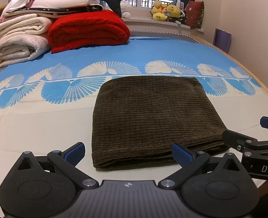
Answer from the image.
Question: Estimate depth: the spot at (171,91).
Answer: It's roughly 374 mm from the lens.

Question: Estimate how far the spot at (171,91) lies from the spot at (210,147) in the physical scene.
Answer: The distance is about 191 mm.

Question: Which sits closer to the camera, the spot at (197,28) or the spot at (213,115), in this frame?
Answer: That would be the spot at (213,115).

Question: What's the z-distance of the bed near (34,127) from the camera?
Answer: It's roughly 313 mm from the lens.

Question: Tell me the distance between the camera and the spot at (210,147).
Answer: Looks like 252 mm.

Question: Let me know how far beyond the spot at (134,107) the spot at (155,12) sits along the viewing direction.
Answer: I'd say 919 mm.

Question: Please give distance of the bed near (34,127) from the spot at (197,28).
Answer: Around 1733 mm, point to point.

